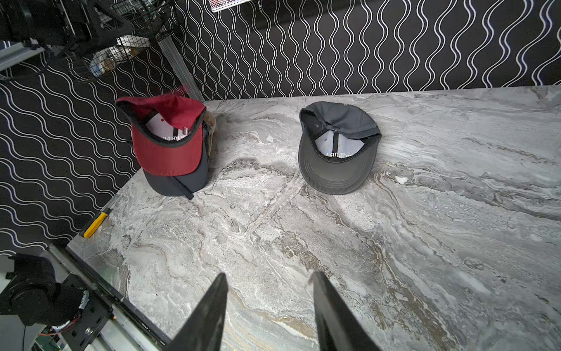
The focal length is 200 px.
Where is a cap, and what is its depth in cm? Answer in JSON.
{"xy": [342, 134], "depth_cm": 50.5}
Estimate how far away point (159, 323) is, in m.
0.356
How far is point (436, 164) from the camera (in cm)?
40.2
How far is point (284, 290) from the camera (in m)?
0.332
